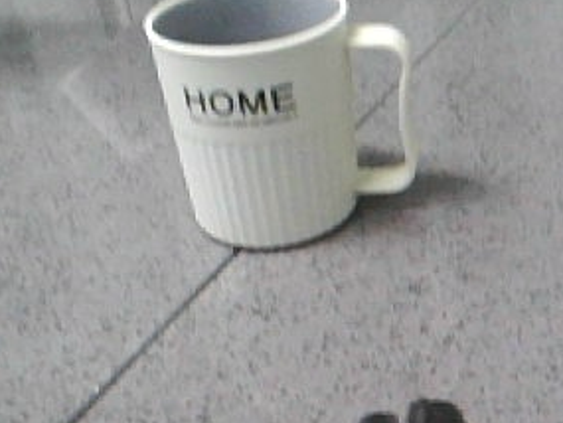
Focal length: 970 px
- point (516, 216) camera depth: 42.3 centimetres
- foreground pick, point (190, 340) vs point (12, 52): Point (190, 340)
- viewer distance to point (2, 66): 64.0 centimetres
